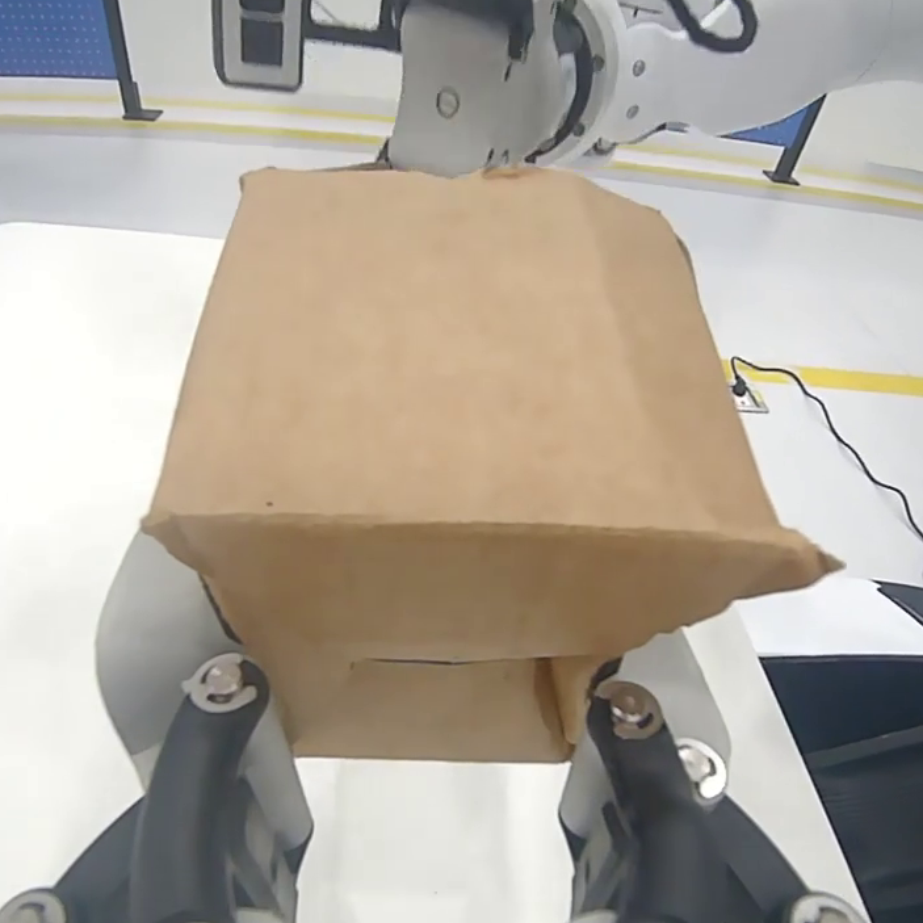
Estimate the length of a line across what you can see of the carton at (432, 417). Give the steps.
Actual size: about 9.5 cm
Opposite edges: (262, 171), (601, 661)
Apparent size = sqrt((601 - 262)^2 + (661 - 171)^2) = 596 px
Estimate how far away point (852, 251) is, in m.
2.40
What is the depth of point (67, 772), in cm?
26.7
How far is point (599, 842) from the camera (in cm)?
8.8
